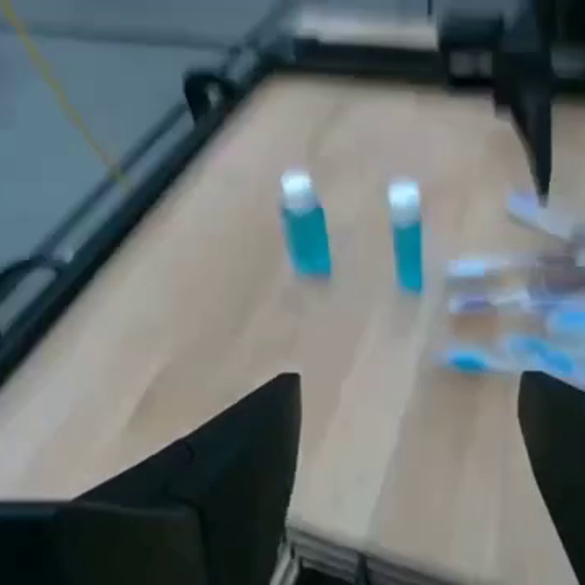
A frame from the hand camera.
1. What forward advance puts the fingertips level with the blue bottle at (301, 208)?
30.0 centimeters
2. Is the gripper going to be short of the white cap at (403, 194) even after moving 10 centimeters in the direction it points?
yes
3. Is the gripper lined up with the white cap at (403, 194) to within 3.3 centimeters?
yes
4. Looking at the gripper, is the blue bottle at (301, 208) off to its left or its right?
left
